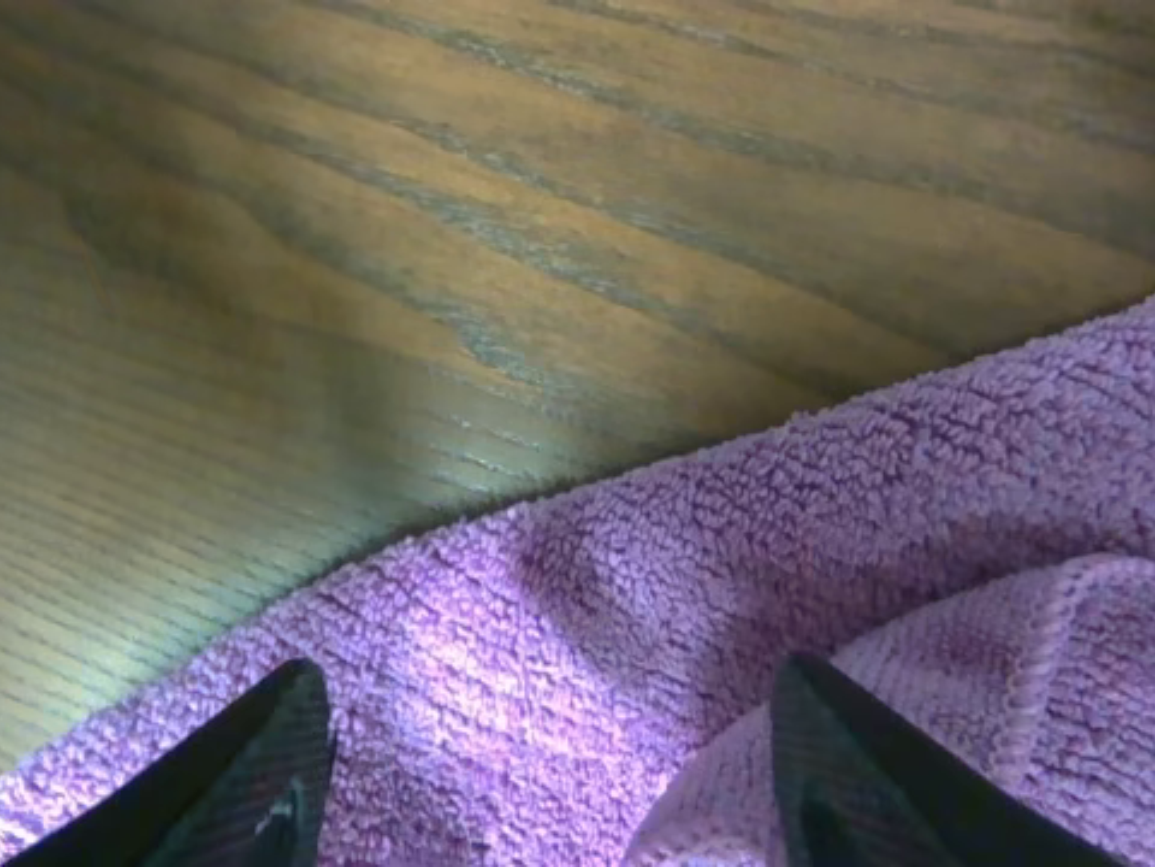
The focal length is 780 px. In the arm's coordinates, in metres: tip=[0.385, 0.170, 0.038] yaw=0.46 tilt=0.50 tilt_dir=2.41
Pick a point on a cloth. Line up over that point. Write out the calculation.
Cloth: at (552, 646)
Where the gripper would land: (579, 646)
Gap right in the picture ≈ -0.004 m
Gap up in the picture ≈ 0.000 m
Picture right, in the arm's axes = (cos(yaw), sin(yaw)) = (cos(0.46), sin(0.46)) = (0.896, 0.444)
Picture up, in the arm's axes = (-sin(yaw), cos(yaw)) = (-0.444, 0.896)
Move = gap right × picture right + gap up × picture up = -0.004 × (0.896, 0.444) + 0.000 × (-0.444, 0.896) = (-0.004, -0.002) m
Target = tip + move = (0.385, 0.170) + (-0.004, -0.002) = (0.381, 0.168) m
Length of the move = √((-0.004)² + (-0.002)²) = 0.004 m
Lined up to begin with (within 0.02 m)? 0.004 < 0.02, so yes
